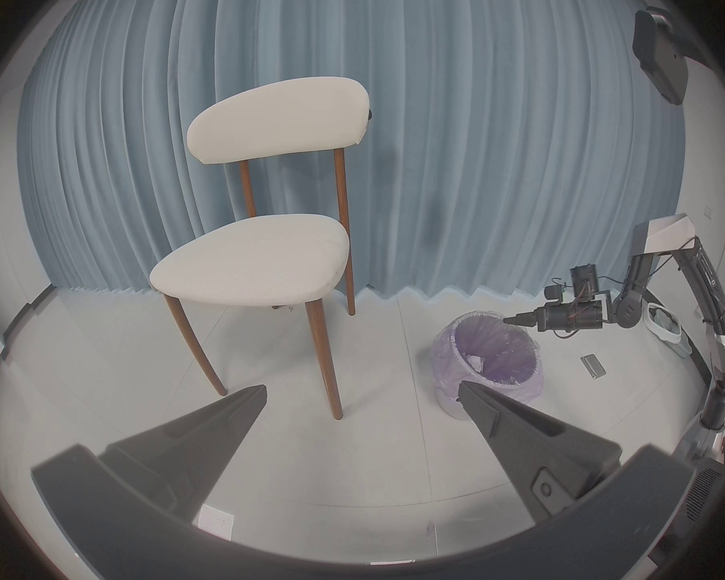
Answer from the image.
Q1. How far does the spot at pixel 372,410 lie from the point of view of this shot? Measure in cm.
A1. around 53.5 cm

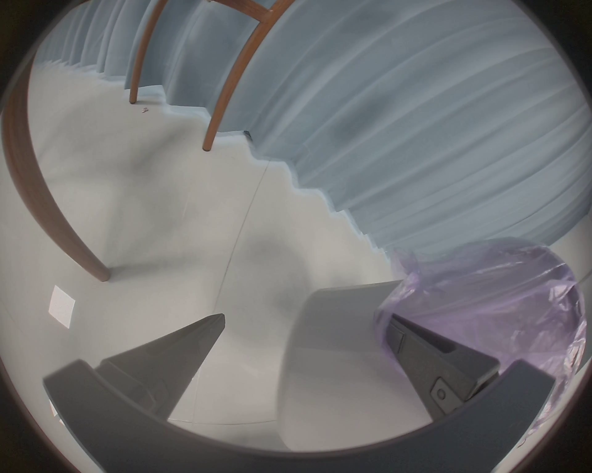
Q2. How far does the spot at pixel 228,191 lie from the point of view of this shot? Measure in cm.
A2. around 41.5 cm

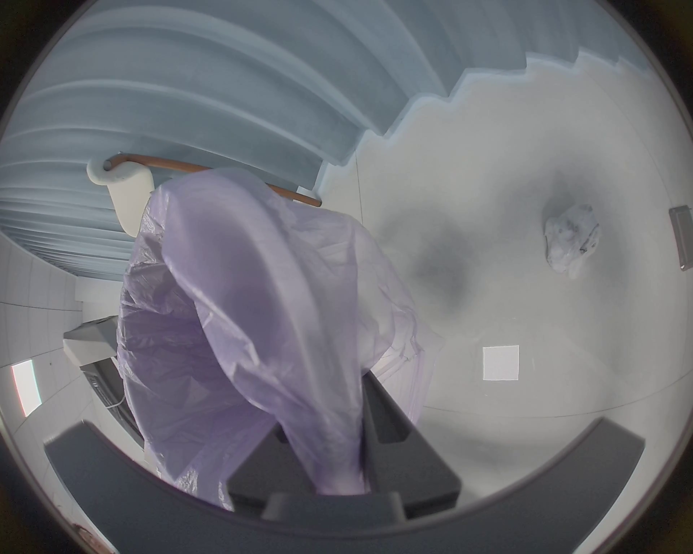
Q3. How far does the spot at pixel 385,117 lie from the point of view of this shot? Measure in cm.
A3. around 42.0 cm

